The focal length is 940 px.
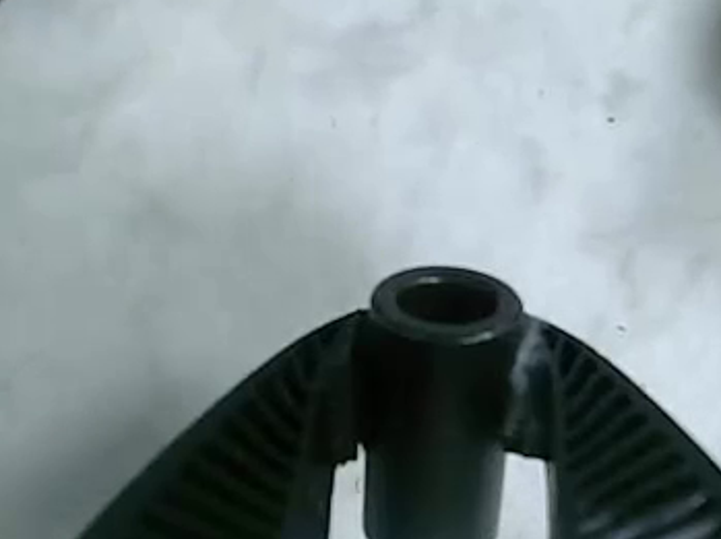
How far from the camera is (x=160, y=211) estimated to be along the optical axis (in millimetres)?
152

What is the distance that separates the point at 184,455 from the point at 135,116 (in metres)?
0.071

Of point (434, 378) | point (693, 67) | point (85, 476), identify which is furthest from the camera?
point (693, 67)

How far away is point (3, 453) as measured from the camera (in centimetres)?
14.1

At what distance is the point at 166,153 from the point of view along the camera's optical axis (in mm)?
155

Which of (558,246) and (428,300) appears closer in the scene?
(428,300)

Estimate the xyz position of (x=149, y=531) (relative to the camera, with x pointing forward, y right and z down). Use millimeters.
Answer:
(94, -20, 25)

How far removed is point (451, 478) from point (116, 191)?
0.072 metres

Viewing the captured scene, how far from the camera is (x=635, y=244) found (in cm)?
15.9

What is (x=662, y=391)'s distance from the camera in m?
0.153

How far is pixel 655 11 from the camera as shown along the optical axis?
17.1 centimetres

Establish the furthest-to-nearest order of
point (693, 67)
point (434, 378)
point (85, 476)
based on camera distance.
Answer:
point (693, 67) → point (85, 476) → point (434, 378)

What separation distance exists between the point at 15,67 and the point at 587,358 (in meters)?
0.102

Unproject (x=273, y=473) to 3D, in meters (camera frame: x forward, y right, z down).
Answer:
(0.101, -0.009, 0.021)

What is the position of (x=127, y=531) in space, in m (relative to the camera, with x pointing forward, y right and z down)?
(0.094, -0.022, 0.025)

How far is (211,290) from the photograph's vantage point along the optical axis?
150 millimetres

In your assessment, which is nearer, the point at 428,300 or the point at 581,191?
the point at 428,300

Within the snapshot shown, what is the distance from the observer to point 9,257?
0.485 ft

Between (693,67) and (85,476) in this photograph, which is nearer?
(85,476)

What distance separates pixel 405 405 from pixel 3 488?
0.062 m

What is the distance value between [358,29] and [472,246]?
1.71 inches

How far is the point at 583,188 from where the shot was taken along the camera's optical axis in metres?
0.161
